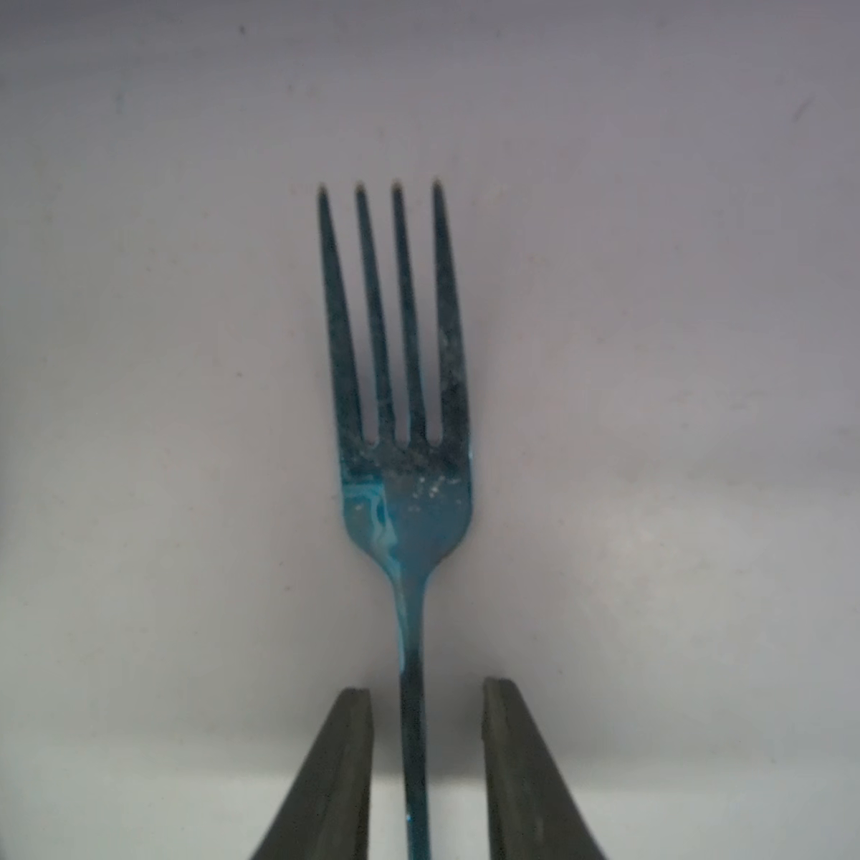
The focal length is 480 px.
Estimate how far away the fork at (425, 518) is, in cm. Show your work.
True size ~ 2.2 cm
Edge pixels: (345, 526), (471, 515)
Size in the image = sqrt((471 - 345)**2 + (526 - 515)**2) = 126 px
Distance from the camera = focal length * true size / size in the image = 480 * 2.2 / 126 = 8.4 cm
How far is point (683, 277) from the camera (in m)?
0.074
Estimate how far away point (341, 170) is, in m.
0.074
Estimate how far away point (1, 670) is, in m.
0.094
